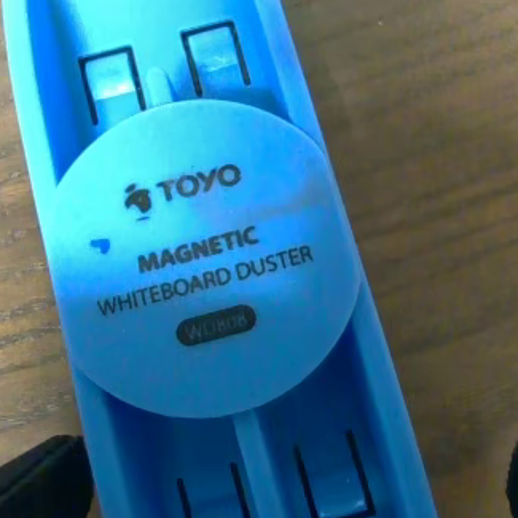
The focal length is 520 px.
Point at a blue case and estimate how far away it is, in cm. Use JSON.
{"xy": [249, 437], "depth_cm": 8.4}
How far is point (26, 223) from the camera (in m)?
0.114
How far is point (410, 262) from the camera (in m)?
0.113
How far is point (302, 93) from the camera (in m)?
0.093
